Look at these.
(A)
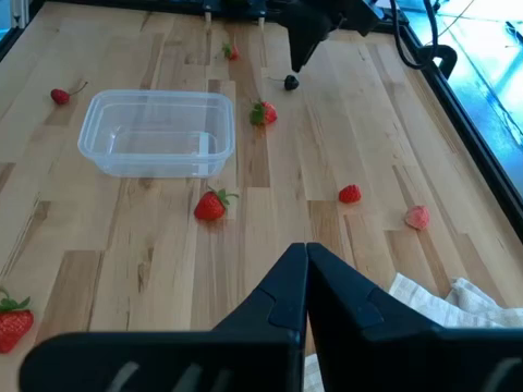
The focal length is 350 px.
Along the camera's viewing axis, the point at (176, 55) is 610 mm out.
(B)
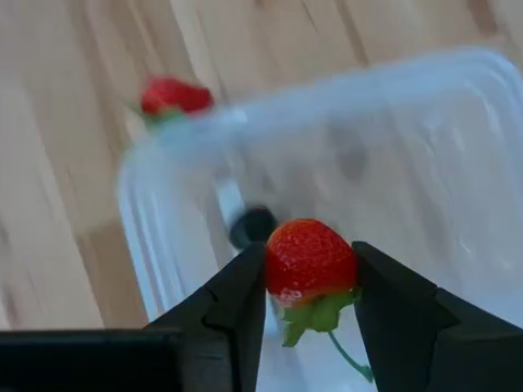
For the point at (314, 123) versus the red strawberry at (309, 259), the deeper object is the point at (314, 123).
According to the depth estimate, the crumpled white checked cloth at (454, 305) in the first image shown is 372 mm from the camera.
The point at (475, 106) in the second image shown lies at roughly 191 mm from the camera.
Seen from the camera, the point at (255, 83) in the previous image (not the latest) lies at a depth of 591 mm.
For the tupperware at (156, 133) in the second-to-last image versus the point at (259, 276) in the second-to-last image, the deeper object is the tupperware at (156, 133) in the second-to-last image.
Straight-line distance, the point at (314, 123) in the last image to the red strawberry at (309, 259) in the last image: 113 mm.
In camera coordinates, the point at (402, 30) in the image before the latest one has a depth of 771 mm.
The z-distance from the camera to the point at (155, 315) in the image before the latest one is 342 mm.
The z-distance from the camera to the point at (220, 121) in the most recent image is 189 mm.
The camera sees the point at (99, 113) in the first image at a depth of 441 mm.
